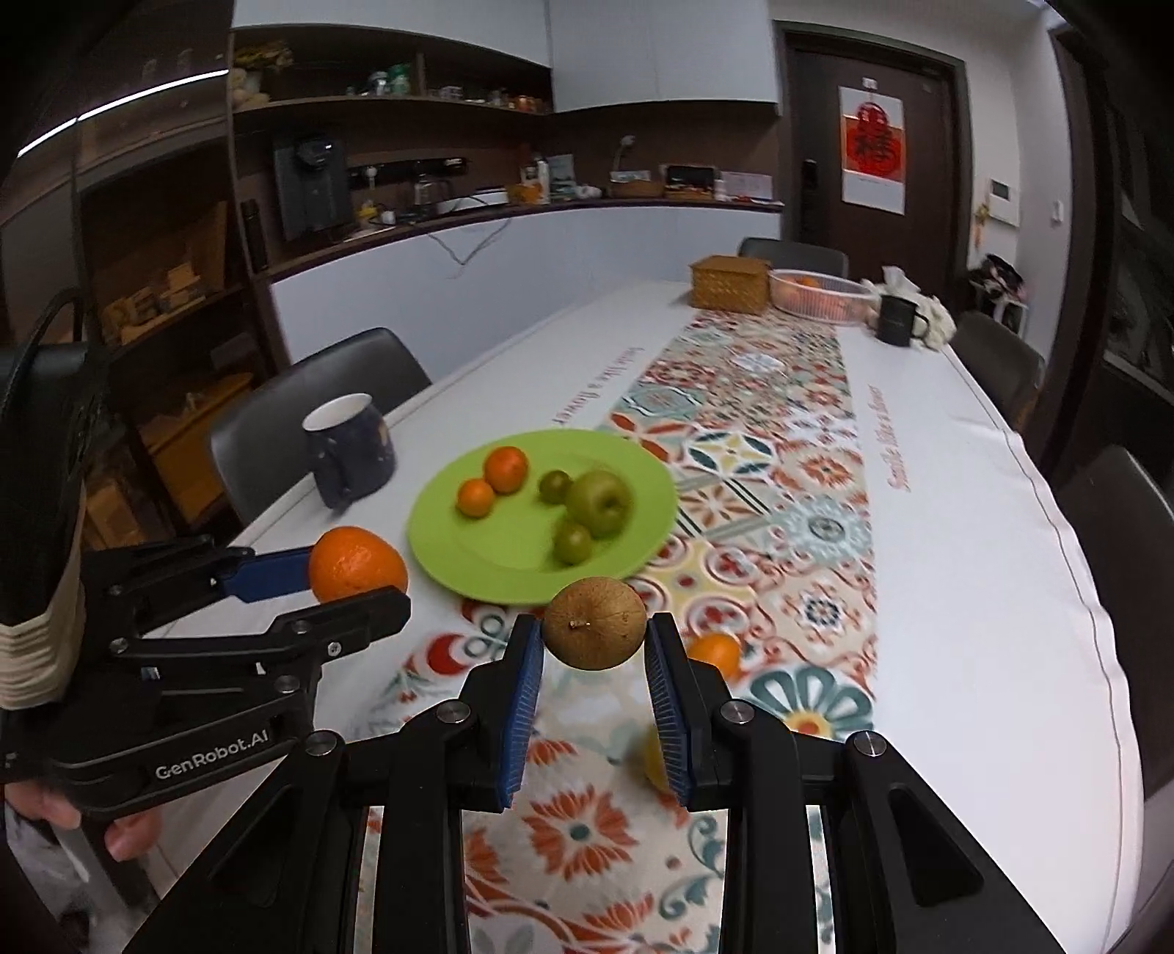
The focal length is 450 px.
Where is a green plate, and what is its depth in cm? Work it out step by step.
Location: (499, 558)
Opposite edges: (415, 557), (669, 472)
Size in the image = √((669 − 415)² + (557 − 472)²) = 268 px
Real size ≈ 21.5 cm
Depth = focal length × real size / size in the image = 450 × 21.5 / 268 = 36.1 cm
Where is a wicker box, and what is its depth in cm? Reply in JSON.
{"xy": [727, 282], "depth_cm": 83.6}
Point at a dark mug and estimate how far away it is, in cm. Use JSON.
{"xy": [352, 459], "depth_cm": 38.9}
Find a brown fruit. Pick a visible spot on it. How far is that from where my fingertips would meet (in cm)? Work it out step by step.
Where the fingertips would meet: at (597, 630), depth ≈ 12.9 cm
Brown fruit: at (593, 624), depth ≈ 10.7 cm
Ahead = object depth − fingertip depth = 10.7 − 12.9 = -2.2 cm
Right of the fingertips ≈ -0.1 cm
Down from the fingertips ≈ -0.8 cm
Distance = √(ahead² + right² + down²) = √((-2.2)² + (-0.1)² + (-0.8)²) = 2.3 cm
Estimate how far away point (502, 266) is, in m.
1.383
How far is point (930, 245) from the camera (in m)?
1.525
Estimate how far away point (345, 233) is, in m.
1.156
